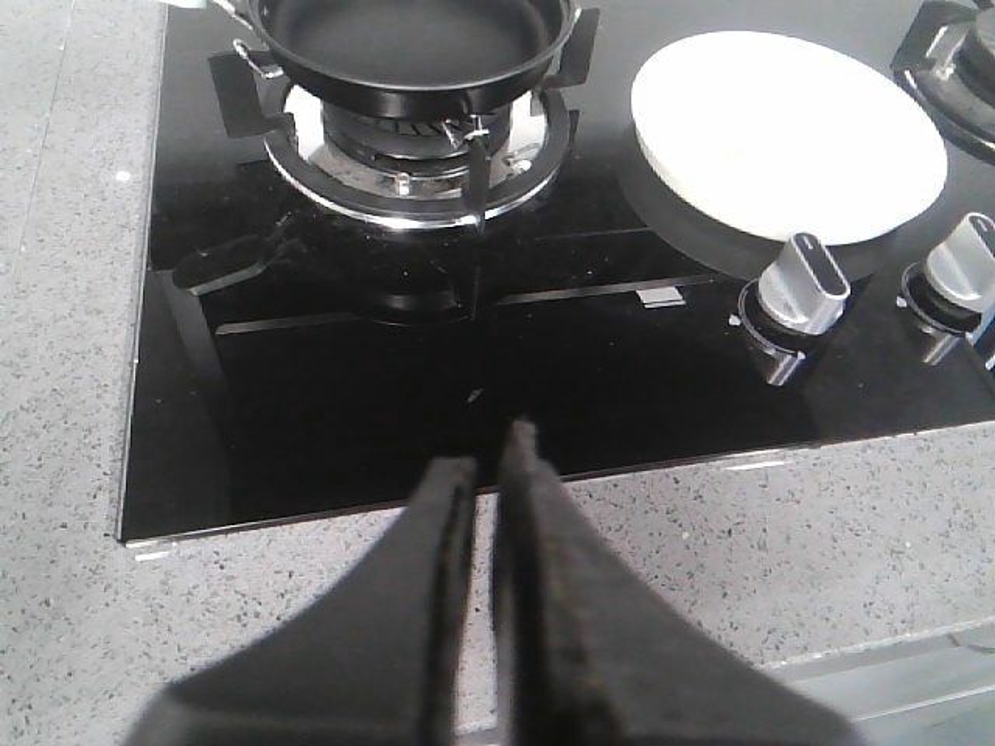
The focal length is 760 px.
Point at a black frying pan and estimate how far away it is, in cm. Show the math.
Location: (423, 61)
Edge pixels: (275, 60), (551, 60)
Span in pixels = 551 − 275 = 276 px
Real span ≈ 12.8 cm
Depth = focal length × real span ÷ span in pixels = 760 × 12.8 ÷ 276 = 35.2 cm
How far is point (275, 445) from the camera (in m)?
0.323
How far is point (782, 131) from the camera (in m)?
0.473
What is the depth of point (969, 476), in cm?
34.5
